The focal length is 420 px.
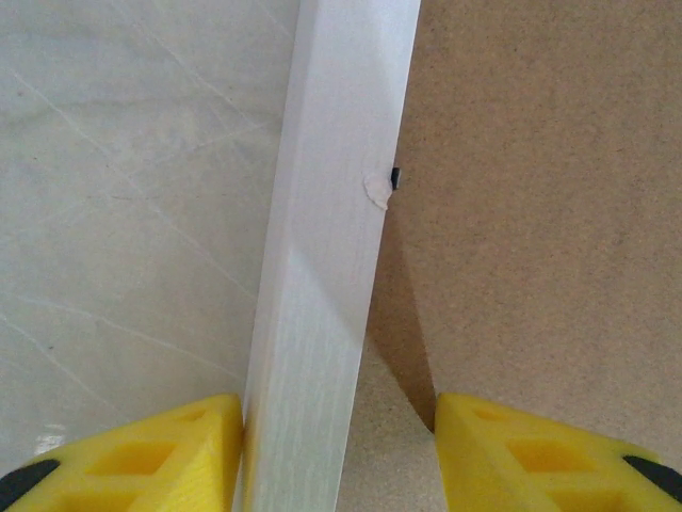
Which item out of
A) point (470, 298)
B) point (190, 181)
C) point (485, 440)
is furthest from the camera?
point (470, 298)

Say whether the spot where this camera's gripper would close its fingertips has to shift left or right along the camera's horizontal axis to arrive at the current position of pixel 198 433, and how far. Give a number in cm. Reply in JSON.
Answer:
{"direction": "left", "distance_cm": 2.4}

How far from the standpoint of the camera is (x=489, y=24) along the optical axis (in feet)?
0.340

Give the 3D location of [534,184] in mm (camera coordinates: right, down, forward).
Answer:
(54, -20, 113)

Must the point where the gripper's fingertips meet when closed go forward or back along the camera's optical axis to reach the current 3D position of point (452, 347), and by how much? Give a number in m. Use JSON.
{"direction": "forward", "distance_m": 0.020}

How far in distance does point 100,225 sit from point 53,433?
0.155 ft

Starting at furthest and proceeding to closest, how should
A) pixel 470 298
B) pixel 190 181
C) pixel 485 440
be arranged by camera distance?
1. pixel 470 298
2. pixel 190 181
3. pixel 485 440

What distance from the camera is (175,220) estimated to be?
0.300ft

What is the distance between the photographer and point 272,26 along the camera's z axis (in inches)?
3.59

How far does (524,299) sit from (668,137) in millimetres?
66

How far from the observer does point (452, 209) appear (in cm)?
10.8

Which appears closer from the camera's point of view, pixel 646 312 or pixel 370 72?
pixel 370 72

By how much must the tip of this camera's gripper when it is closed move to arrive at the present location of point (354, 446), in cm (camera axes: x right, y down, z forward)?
(0.4, 1.4, 1.6)

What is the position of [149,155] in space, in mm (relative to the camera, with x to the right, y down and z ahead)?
(-39, -22, 88)

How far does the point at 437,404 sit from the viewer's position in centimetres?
9.1

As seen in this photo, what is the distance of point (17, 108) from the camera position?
8.1 cm

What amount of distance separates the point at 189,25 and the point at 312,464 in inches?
3.72

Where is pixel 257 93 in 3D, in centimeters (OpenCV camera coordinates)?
(-1.7, -3.6, 9.2)

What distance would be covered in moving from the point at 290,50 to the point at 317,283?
0.175ft

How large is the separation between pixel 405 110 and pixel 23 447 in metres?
0.115

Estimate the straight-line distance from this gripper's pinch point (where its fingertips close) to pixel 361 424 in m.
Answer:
0.019

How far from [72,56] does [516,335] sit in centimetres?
12.6

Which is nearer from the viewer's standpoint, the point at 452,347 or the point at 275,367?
the point at 275,367

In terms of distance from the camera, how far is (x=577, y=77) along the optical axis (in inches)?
4.41

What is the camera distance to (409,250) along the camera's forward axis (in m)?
0.107

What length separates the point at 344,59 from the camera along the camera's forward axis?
0.251 ft
